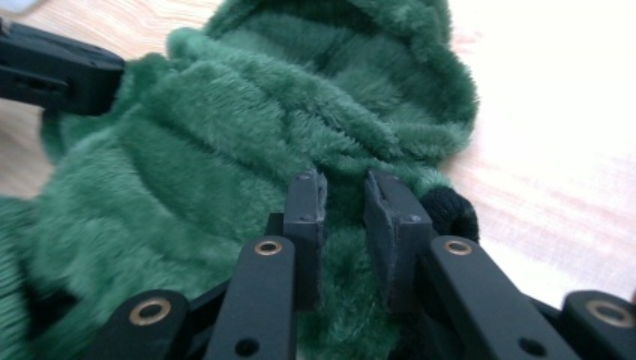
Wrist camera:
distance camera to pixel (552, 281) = 9.6 centimeters
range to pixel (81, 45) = 13.0 centimeters
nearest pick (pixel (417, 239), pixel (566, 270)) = pixel (417, 239)
